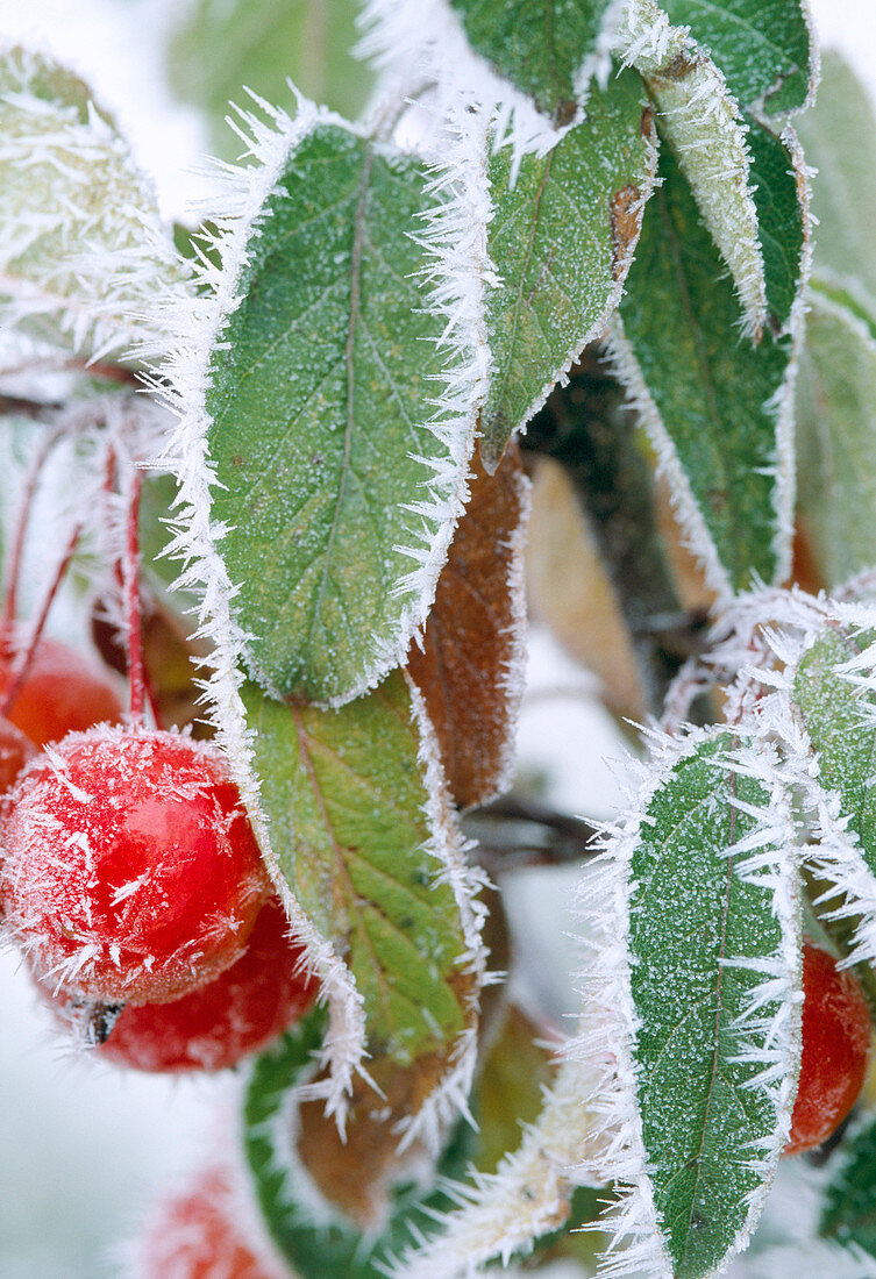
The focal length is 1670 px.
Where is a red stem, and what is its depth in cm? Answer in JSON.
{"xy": [134, 606], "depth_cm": 11.5}
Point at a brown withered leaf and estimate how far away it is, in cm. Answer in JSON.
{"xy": [477, 636], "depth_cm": 11.3}
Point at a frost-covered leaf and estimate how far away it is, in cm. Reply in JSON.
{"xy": [332, 412], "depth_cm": 10.4}
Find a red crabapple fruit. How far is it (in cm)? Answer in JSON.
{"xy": [207, 1008], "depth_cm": 12.1}
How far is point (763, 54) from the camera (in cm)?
10.5
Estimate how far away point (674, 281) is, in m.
0.114
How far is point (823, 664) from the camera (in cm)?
10.6
